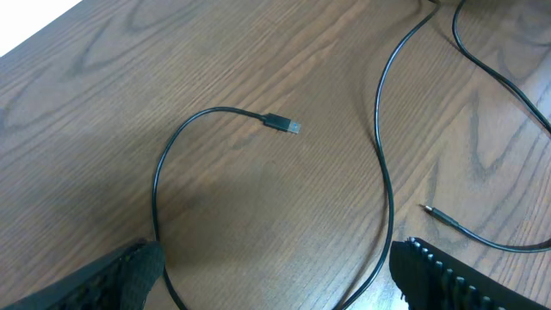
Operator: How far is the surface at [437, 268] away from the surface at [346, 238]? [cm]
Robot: Close to 20.8 cm.
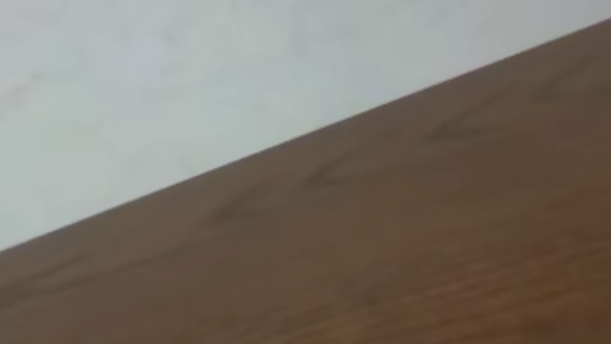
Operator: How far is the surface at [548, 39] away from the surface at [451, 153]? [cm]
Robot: Close to 22.2 cm.
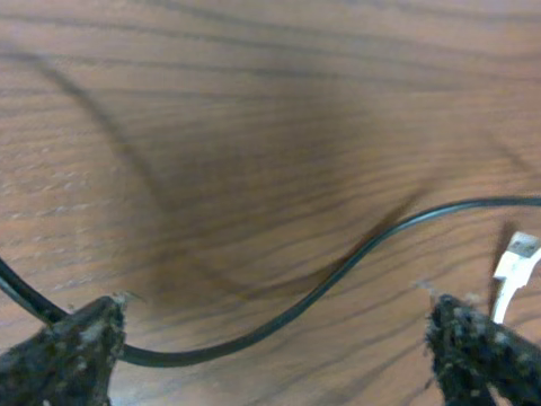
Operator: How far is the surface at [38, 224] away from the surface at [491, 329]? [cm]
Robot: Close to 16.7 cm.
